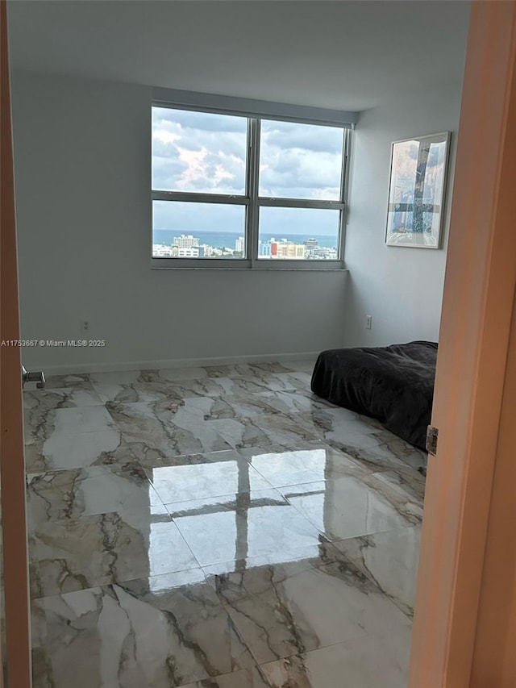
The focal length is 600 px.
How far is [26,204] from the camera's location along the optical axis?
461 cm

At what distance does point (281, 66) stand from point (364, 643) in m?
3.56

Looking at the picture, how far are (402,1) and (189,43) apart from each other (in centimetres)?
135

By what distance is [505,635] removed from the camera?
4.04 ft

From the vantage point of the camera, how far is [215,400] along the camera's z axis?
4.36 meters

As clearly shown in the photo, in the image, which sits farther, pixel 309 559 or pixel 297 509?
pixel 297 509

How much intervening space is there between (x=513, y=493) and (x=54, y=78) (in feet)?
14.8

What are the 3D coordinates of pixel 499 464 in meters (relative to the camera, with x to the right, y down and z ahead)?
(0.46, 0.23, 1.14)

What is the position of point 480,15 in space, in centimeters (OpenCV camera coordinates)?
(38, -56, 103)

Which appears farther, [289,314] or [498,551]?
[289,314]

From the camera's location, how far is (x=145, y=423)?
150 inches

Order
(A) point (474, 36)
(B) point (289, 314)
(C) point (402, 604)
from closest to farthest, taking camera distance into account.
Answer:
(A) point (474, 36) → (C) point (402, 604) → (B) point (289, 314)

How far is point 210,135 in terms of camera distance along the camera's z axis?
16.8 ft

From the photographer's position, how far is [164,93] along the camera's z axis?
483cm

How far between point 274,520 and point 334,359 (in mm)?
1944

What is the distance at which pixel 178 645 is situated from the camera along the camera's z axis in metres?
1.82

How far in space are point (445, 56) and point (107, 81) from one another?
8.26ft

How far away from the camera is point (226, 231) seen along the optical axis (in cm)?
539

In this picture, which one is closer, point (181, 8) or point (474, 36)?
point (474, 36)

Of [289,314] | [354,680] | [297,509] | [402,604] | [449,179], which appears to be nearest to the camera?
[354,680]

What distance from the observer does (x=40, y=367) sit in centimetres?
489

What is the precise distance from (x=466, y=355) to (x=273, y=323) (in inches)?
178

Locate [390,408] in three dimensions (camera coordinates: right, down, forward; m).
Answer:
(0.84, 0.41, 3.77)
